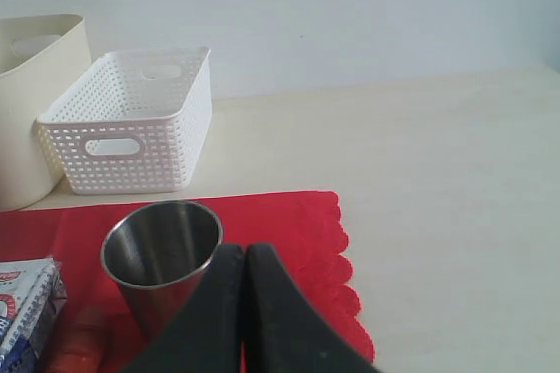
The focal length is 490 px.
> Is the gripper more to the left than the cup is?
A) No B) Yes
A)
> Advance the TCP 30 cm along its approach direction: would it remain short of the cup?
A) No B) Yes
A)
